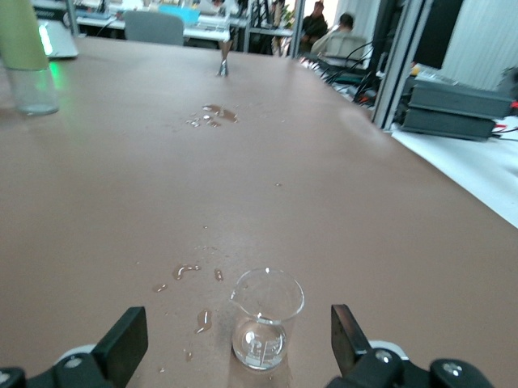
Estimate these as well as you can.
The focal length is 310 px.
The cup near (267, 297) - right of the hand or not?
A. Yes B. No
A
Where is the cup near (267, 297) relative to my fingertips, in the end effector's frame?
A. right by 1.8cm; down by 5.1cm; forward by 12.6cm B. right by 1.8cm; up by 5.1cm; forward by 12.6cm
A
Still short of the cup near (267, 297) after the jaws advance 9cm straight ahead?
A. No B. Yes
B
